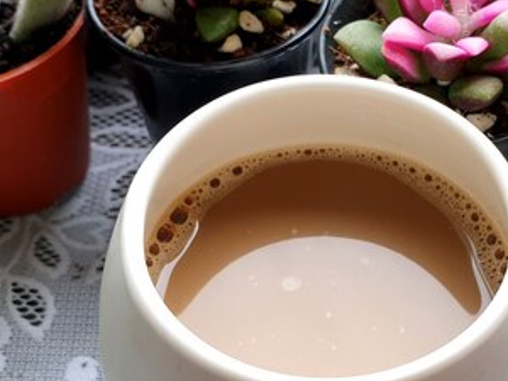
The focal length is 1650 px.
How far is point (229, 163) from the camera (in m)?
0.381
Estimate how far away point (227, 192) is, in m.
0.383
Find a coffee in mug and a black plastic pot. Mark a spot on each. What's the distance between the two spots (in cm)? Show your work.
Coffee in mug: at (325, 261), depth ≈ 37.7 cm
Black plastic pot: at (366, 9), depth ≈ 47.4 cm
Gap across the image ≈ 7.1 cm
Depth gap = 47.4 − 37.7 = 9.7 cm
Distance = √(gap across the image² + depth gap²) = √(7.1² + 9.7²) = 12.0 cm
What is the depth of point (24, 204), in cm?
47.4
